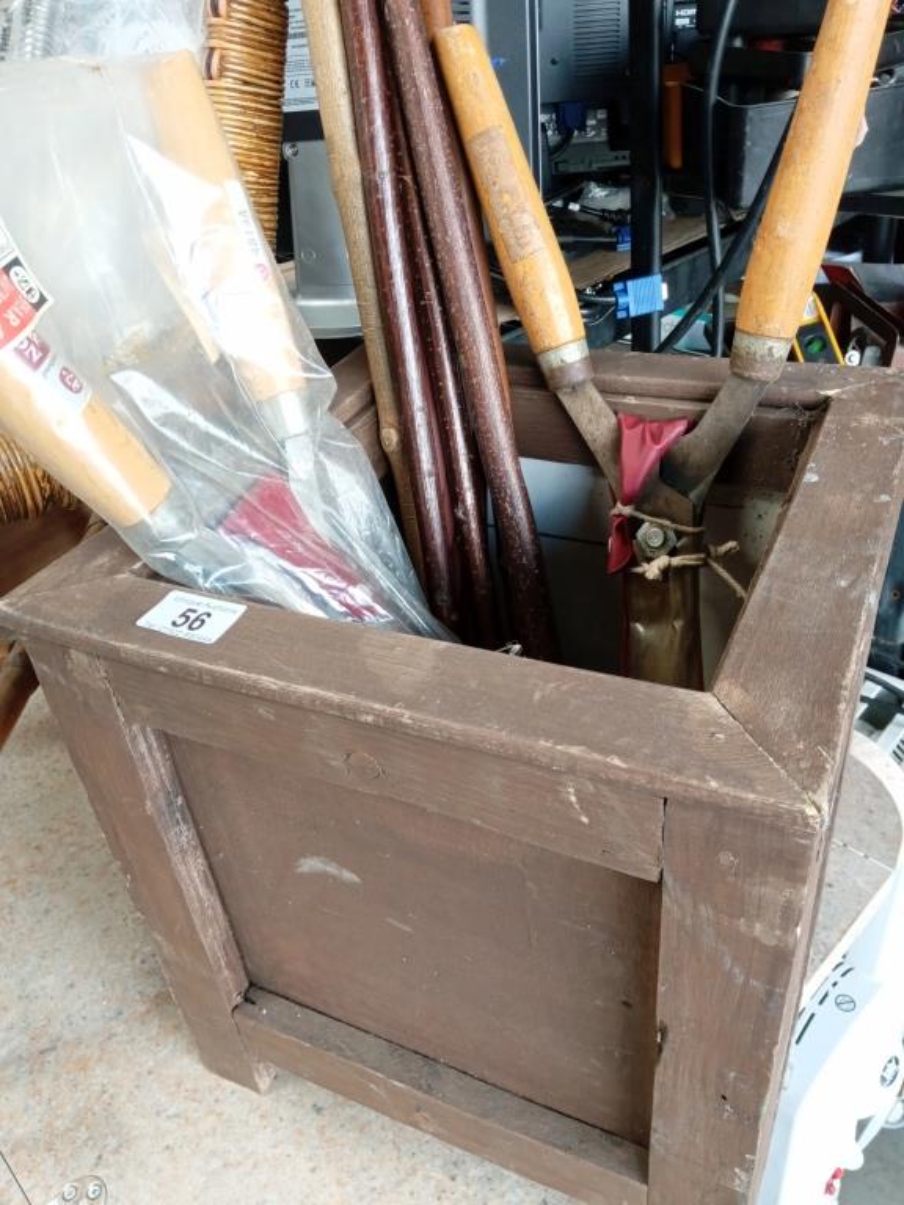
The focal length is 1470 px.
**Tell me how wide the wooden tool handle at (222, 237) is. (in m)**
0.042 metres

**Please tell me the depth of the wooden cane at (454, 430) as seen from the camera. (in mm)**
848 millimetres

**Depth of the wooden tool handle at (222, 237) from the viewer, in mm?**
763 millimetres

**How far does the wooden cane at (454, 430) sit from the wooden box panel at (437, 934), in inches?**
11.6 inches

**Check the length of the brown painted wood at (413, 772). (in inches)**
9.5 inches

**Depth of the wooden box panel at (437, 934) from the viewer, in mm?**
710 millimetres

